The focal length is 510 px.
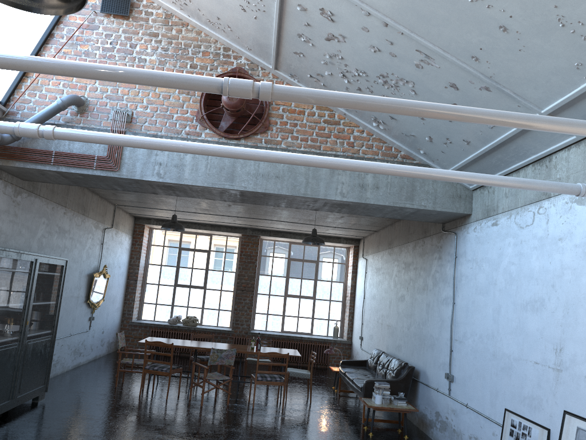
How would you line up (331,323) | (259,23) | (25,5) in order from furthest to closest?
(331,323), (259,23), (25,5)

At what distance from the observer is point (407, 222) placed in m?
10.6

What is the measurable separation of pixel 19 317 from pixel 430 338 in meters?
6.34

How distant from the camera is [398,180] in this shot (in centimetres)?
732

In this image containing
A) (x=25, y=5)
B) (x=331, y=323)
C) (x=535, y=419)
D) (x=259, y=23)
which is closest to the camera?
(x=25, y=5)

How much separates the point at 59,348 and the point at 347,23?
857 cm

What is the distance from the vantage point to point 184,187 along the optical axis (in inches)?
288

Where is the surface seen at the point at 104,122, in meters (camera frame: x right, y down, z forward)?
(-2.69, -1.38, 7.24)

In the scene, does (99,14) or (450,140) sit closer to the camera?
(450,140)

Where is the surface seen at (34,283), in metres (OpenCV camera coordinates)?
(-3.77, 0.92, 7.39)

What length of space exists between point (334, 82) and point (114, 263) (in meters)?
9.10

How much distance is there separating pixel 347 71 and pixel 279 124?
1513mm

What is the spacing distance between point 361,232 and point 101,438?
8.95 metres

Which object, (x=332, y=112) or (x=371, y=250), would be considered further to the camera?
(x=371, y=250)

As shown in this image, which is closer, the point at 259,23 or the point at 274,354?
the point at 259,23

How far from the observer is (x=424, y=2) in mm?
4404

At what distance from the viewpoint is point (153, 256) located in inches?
626

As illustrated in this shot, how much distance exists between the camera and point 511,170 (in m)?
6.19

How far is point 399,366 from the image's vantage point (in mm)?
8945

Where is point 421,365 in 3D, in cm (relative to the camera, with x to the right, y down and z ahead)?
(224, 254, 884)

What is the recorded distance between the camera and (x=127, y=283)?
590 inches

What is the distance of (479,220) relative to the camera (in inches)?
278

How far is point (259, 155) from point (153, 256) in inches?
502
